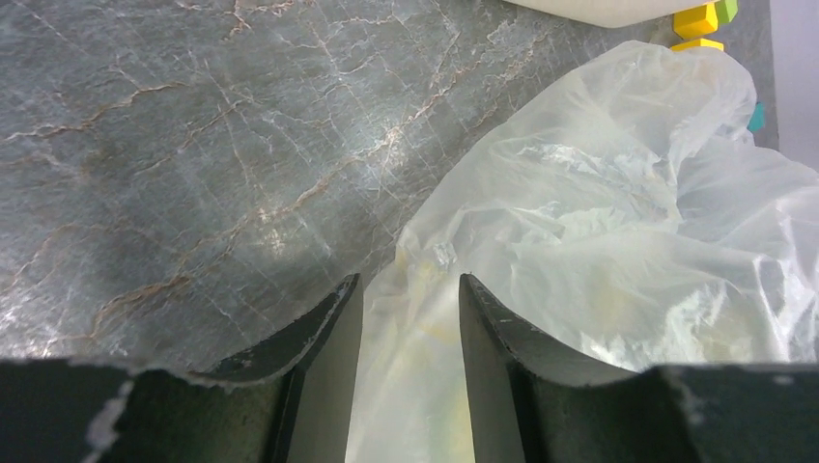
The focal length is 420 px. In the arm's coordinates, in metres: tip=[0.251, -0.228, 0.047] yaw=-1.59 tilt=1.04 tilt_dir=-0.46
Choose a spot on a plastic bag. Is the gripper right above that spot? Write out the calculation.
Plastic bag: at (595, 198)
Where the gripper would land: (359, 276)
Gap right in the image: about 0.091 m
Gap up in the image: about 0.035 m
Image right, in the arm's axes = (cos(yaw), sin(yaw)) = (cos(-1.59), sin(-1.59)) = (-0.019, -1.000)
Image up, in the arm's axes = (-sin(yaw), cos(yaw)) = (1.000, -0.019)
Move = gap right * image right + gap up * image up = 0.091 * (-0.019, -1.000) + 0.035 * (1.000, -0.019) = (0.033, -0.092) m
Goal = tip + move = (0.251, -0.228) + (0.033, -0.092) = (0.284, -0.320) m
Length of the move = sqrt(0.033^2 + (-0.092)^2) = 0.098 m
Lined up (within 0.02 m)? 0.098 >= 0.02, so no
